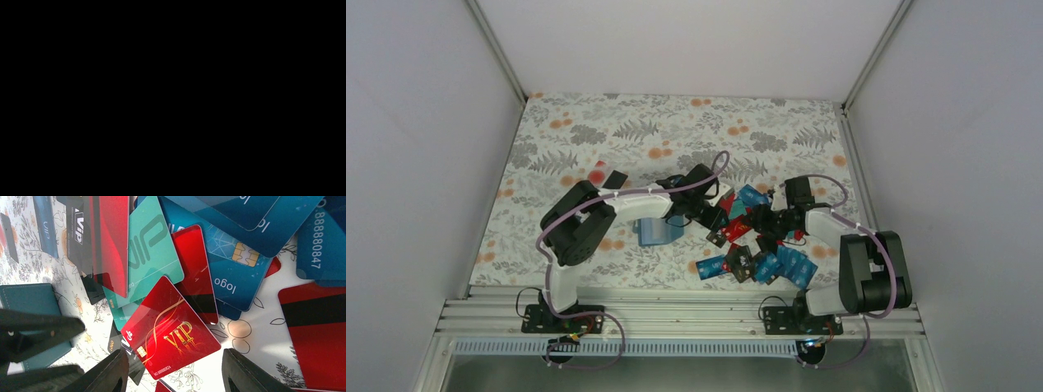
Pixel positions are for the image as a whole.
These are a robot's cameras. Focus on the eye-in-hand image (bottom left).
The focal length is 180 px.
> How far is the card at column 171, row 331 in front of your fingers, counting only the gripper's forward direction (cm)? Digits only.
2.5
